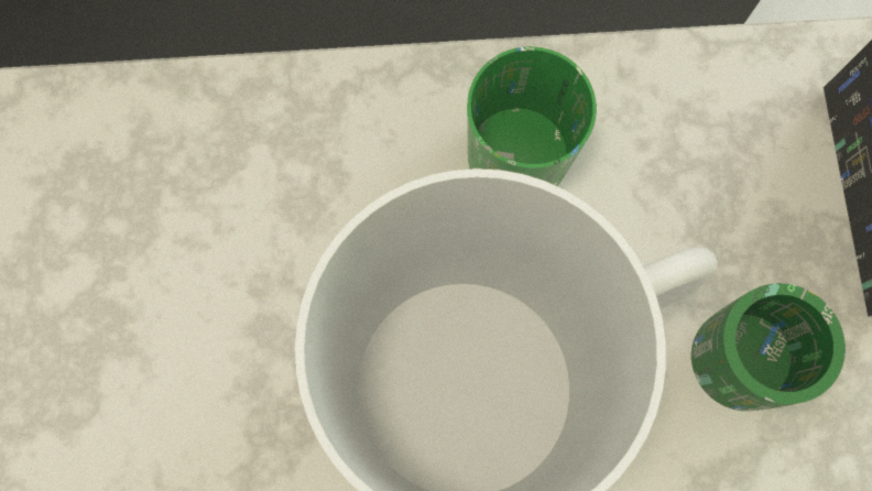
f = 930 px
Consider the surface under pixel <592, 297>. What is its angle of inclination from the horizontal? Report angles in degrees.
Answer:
88°
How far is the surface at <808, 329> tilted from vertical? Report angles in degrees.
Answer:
1°
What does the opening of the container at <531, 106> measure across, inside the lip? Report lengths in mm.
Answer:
44 mm
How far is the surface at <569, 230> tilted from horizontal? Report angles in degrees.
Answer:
90°
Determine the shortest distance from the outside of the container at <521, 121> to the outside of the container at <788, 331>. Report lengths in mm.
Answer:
77 mm
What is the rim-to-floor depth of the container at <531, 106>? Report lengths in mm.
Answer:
50 mm
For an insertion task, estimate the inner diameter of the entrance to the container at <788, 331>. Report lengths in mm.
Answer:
34 mm
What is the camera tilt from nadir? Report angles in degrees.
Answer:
14°
